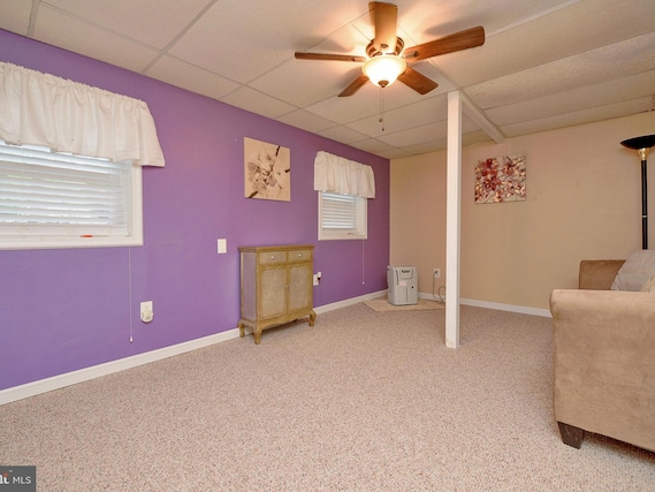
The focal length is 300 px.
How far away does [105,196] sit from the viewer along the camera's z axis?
2.30m

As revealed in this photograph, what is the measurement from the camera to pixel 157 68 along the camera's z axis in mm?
2331

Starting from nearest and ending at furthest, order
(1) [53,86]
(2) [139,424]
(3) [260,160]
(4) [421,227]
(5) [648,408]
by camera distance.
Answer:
(5) [648,408] < (2) [139,424] < (1) [53,86] < (3) [260,160] < (4) [421,227]

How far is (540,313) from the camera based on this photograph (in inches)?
151

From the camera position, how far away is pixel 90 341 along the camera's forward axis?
86.2 inches

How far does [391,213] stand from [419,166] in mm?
893

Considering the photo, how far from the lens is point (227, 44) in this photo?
204 cm

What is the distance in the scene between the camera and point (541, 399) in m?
1.89

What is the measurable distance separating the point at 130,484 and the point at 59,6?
2477 millimetres

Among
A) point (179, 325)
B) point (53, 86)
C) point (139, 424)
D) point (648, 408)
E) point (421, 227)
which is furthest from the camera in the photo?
point (421, 227)

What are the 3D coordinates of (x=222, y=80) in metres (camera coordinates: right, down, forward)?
(-0.88, -1.39, 2.52)

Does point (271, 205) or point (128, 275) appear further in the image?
point (271, 205)

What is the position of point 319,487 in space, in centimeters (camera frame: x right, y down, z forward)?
(-3, 99, 124)

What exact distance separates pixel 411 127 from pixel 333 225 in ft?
5.33

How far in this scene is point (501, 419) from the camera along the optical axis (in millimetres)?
1690

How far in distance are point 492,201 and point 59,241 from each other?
468cm

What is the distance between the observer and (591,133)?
3496 millimetres

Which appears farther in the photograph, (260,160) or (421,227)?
(421,227)

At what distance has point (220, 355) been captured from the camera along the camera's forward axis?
8.62 ft

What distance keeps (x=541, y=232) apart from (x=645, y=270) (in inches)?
64.9

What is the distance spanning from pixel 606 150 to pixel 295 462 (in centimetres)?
438

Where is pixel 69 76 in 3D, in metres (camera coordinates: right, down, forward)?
(-1.80, -1.18, 2.09)

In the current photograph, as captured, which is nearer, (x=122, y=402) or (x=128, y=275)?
(x=122, y=402)
